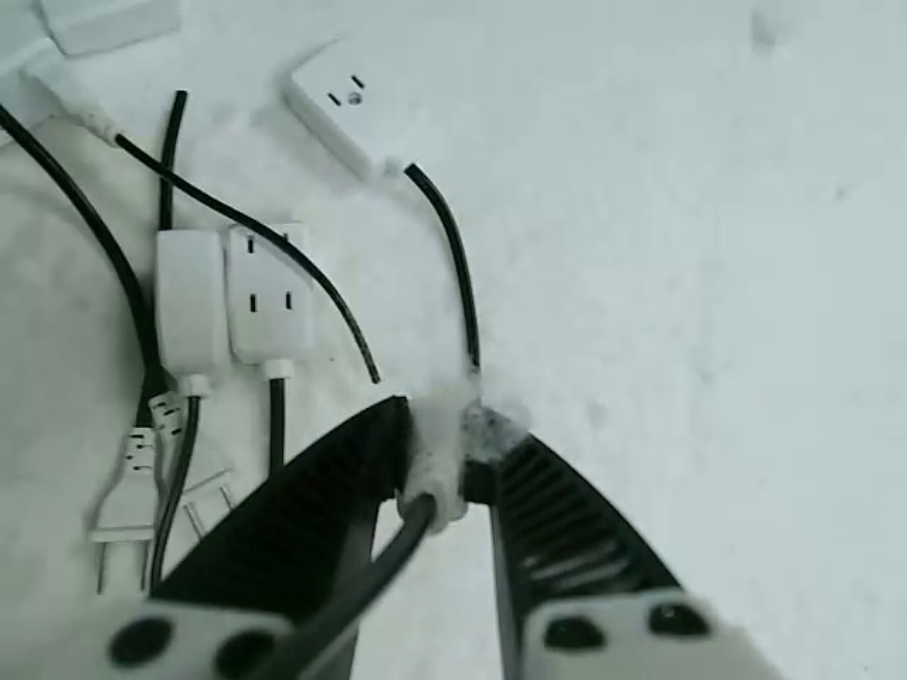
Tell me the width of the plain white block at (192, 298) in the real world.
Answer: 0.9in
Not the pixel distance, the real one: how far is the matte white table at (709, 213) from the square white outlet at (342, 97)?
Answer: 6.4in
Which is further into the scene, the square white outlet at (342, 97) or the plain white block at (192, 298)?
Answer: the square white outlet
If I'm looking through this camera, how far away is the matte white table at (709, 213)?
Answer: 11.1in
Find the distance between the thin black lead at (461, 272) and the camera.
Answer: 10.1in
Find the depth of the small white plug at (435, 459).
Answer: 4.7in
